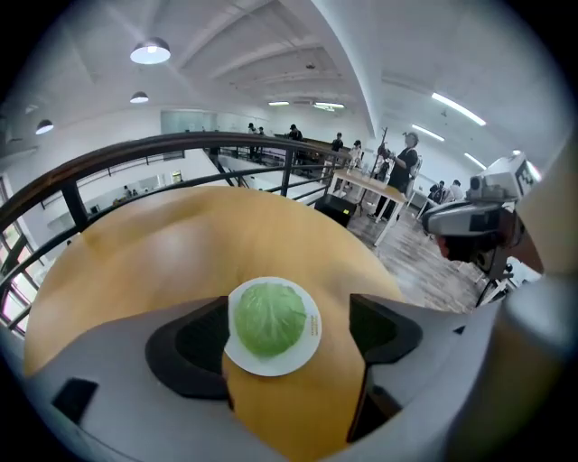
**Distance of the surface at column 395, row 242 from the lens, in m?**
Roughly 2.138 metres.

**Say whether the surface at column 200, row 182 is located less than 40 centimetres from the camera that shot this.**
No

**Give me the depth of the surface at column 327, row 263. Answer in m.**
Depth: 0.316 metres.

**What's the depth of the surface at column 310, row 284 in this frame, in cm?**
Approximately 26.2 centimetres.

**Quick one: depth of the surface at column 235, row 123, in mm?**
Depth: 5368 millimetres.

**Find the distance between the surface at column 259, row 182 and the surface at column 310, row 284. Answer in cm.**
~521.8 centimetres

